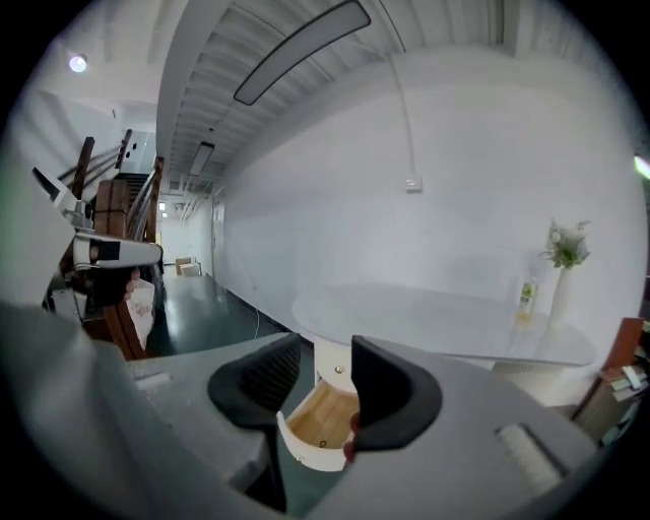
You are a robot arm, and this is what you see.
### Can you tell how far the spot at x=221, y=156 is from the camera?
About 221.2cm

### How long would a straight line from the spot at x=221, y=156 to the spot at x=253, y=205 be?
About 164.7cm

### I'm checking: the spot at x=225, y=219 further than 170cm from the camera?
Yes

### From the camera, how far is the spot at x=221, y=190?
About 263.2cm

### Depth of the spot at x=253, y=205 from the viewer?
About 179.1cm

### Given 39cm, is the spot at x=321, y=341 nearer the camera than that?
No

